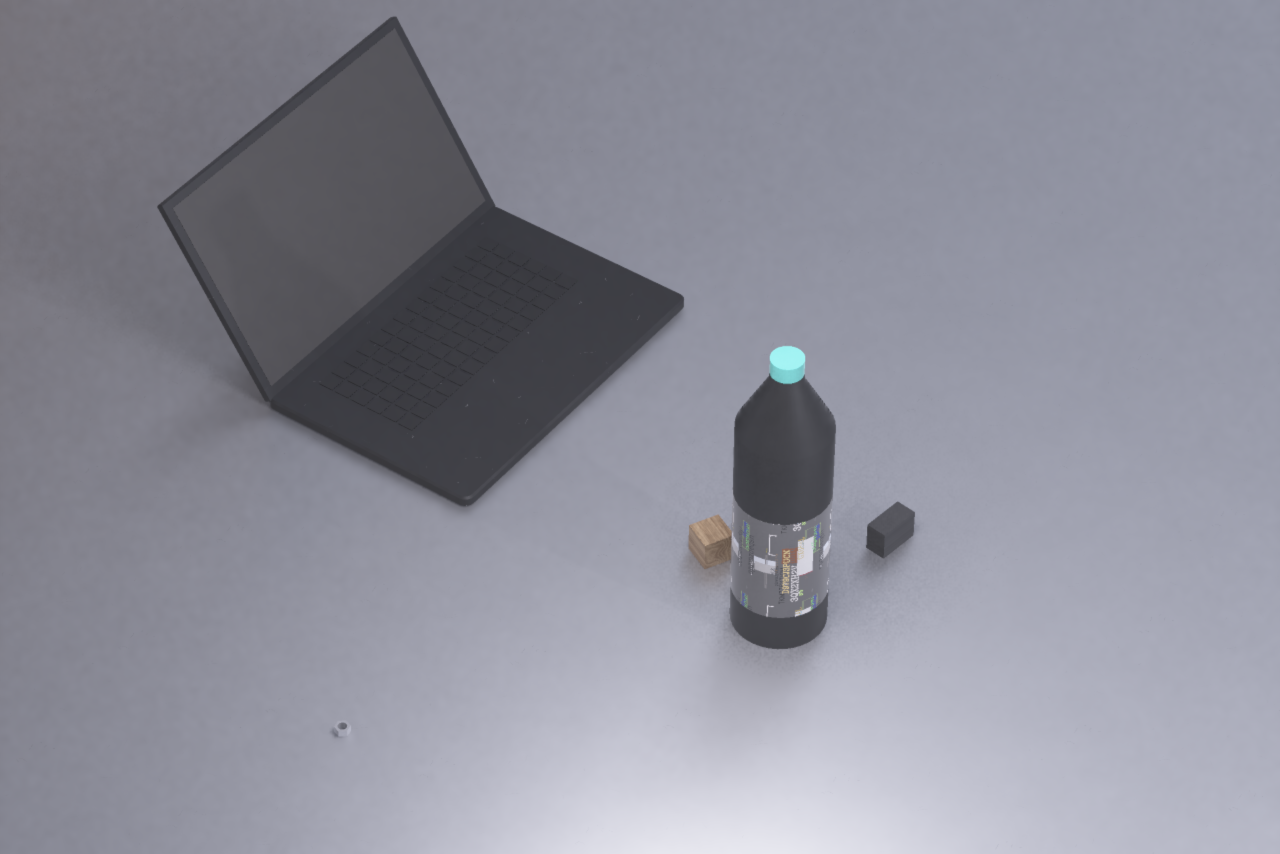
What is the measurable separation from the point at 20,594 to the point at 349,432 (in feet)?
1.157

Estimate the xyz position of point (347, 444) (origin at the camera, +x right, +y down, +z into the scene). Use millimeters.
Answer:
(-273, 16, 4192)

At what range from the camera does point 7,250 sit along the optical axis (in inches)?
173.28

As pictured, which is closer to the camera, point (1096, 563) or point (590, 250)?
point (1096, 563)

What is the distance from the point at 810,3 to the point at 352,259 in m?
0.662

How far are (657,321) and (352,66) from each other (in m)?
0.383

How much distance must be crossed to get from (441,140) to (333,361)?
270 mm

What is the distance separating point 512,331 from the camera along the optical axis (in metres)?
4.297

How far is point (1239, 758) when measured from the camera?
3912 mm

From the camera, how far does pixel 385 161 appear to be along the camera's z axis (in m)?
4.341

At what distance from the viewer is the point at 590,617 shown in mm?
4035

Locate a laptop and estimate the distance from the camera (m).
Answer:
[401, 280], 4.347 m

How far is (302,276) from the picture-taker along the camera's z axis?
13.983 ft

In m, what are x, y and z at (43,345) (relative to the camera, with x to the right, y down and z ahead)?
(-0.572, -0.078, 4.300)

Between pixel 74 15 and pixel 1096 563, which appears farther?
pixel 74 15

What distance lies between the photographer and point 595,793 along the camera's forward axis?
152.71 inches

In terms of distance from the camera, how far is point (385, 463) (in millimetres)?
4172
